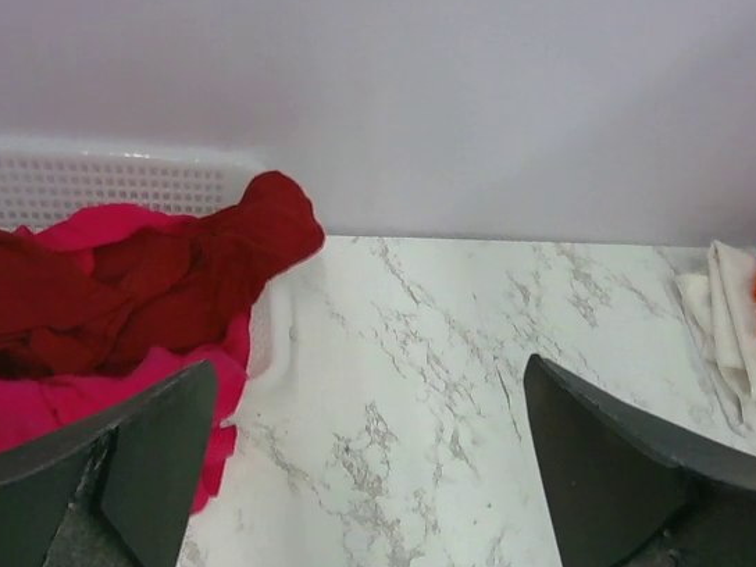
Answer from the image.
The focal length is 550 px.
(1) Is the cloth near <27, 310> sitting left or right of the fingertips?
Solution: My answer: left.
(2) I need the approach-axis distance from the fingertips to the cloth near <27, 310>.
Solution: 0.198 m more.
